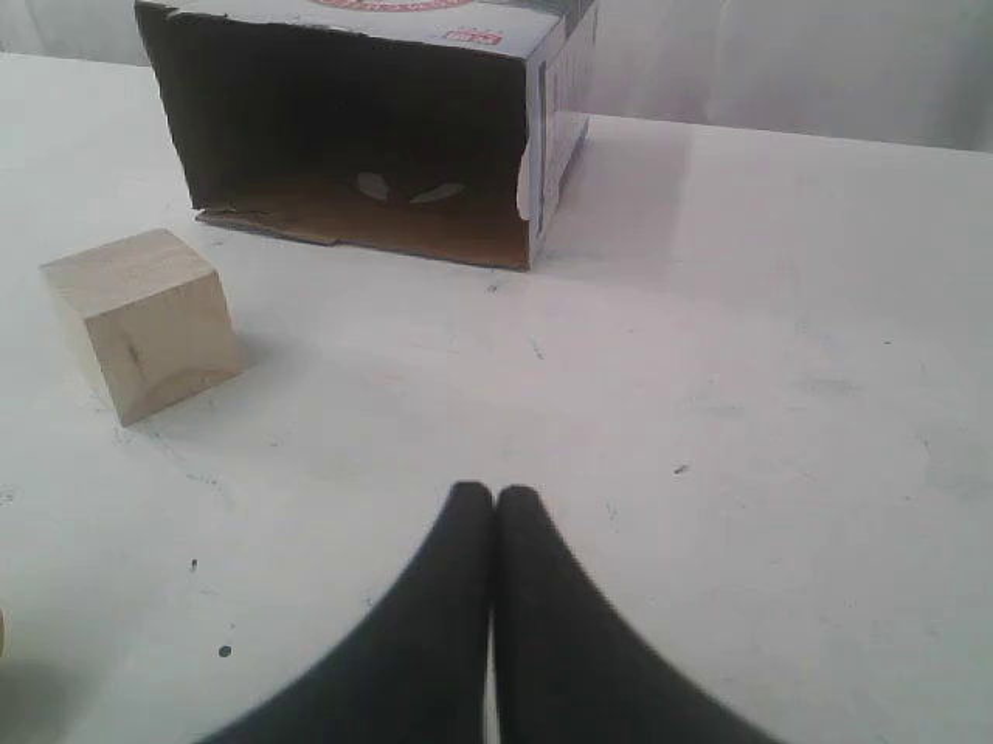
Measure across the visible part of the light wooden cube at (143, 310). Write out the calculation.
True size ≈ 8.2 cm
Opposite edges: (118, 242), (177, 401)
Apparent size = √((177 − 118)² + (401 − 242)²) = 170 px
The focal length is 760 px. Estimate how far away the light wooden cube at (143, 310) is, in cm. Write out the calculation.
Depth = focal length × true size ÷ apparent size = 760 × 8.2 ÷ 170 = 36.7 cm
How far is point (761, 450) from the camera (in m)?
0.355
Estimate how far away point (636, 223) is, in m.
0.532
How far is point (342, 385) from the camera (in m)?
0.389
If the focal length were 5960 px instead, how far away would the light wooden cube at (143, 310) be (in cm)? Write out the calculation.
Depth = focal length × true size ÷ apparent size = 5960 × 8.2 ÷ 170 = 287.5 cm
